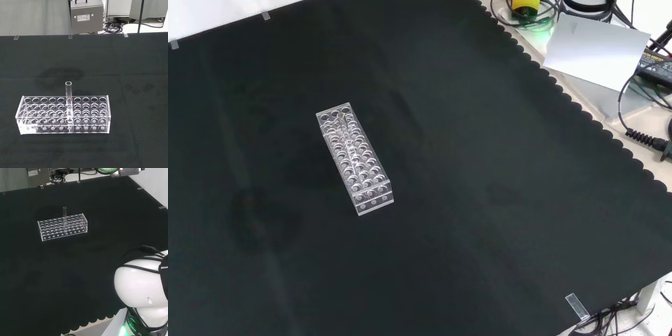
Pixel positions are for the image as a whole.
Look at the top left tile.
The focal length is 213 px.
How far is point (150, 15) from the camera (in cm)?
229.6
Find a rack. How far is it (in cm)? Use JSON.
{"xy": [63, 115], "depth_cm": 59.8}
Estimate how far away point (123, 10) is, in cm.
233.2
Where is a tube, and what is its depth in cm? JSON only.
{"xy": [69, 101], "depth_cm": 57.0}
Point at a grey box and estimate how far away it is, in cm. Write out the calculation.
Position in the image: (86, 15)
Endpoints: (70, 17), (102, 17)
Size in pixels = 102 - 70 = 32 px
Real size ≈ 30.2 cm
Depth = focal length * real size / size in pixels = 213 * 30.2 / 32 = 201.0 cm
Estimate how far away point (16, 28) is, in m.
1.761
